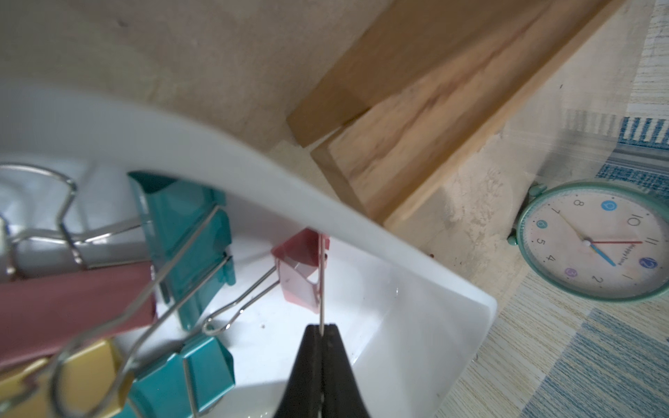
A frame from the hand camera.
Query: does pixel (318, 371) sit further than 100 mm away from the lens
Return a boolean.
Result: False
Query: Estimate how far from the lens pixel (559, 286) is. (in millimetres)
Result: About 278 mm
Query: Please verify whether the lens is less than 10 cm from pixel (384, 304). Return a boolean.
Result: False
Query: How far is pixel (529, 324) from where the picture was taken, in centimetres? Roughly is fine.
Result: About 50 cm
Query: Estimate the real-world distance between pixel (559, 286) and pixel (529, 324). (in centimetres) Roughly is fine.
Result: About 31 cm
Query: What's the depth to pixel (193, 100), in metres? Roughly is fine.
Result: About 0.08 m
